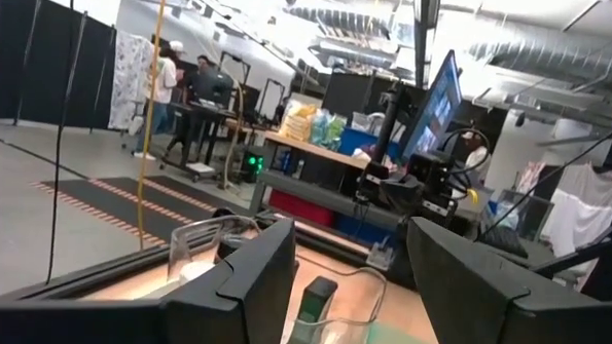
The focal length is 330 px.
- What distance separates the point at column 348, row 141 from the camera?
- 252.8 cm
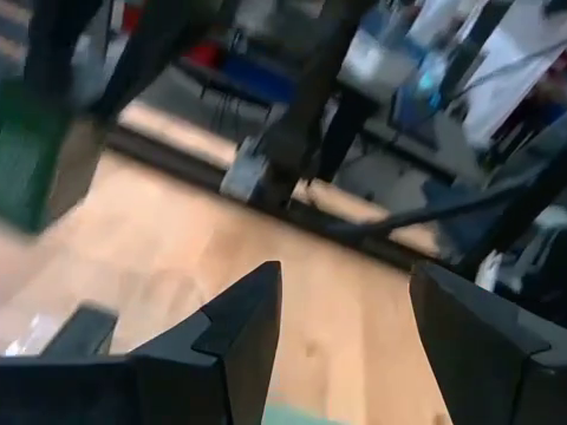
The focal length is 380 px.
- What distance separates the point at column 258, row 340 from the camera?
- 8.2 cm
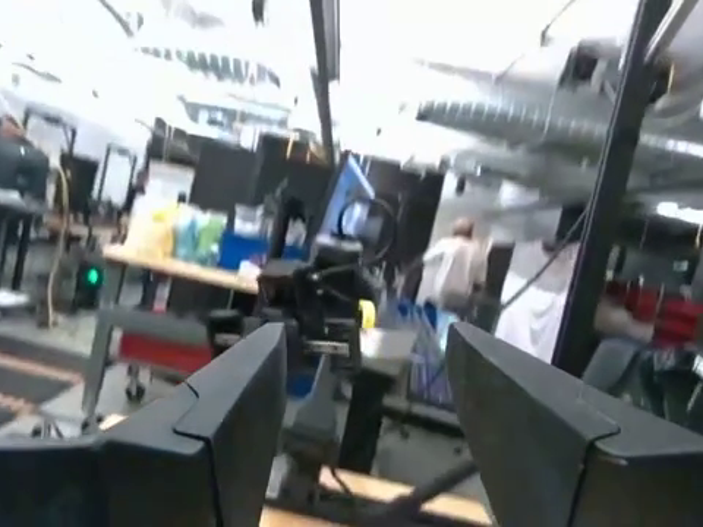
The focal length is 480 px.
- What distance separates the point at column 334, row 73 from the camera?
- 338.6 cm
